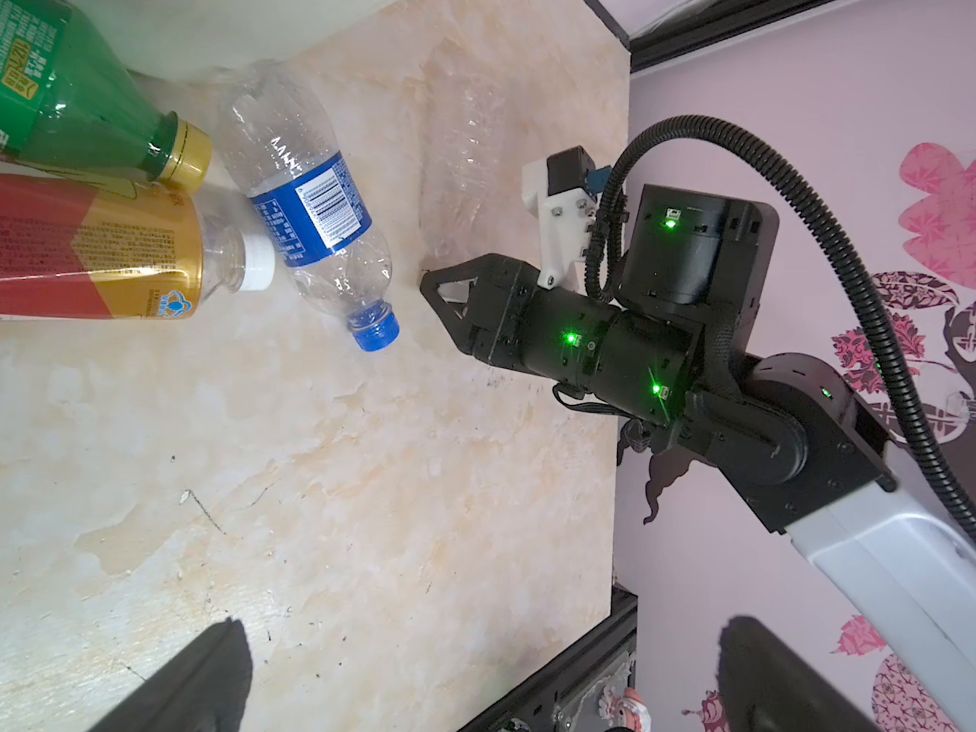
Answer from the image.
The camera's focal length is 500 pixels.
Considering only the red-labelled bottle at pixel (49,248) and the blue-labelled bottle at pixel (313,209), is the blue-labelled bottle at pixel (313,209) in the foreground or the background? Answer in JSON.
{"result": "the background"}
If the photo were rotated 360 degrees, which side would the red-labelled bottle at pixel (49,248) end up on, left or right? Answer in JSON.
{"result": "left"}
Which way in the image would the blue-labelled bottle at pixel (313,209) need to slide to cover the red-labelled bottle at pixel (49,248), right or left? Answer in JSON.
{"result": "left"}
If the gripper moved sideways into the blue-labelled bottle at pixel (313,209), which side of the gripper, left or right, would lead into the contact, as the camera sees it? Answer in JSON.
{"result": "left"}
